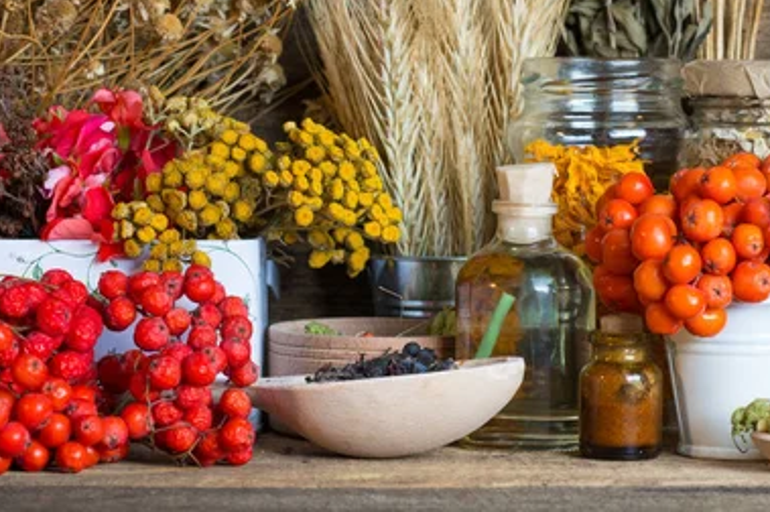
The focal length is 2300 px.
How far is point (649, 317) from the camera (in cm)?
77.3
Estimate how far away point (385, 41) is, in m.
0.886
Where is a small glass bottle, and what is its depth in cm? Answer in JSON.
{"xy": [529, 313], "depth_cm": 80.9}
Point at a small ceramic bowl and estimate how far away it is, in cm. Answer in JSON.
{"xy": [393, 407], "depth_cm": 76.2}
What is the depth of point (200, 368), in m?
0.759
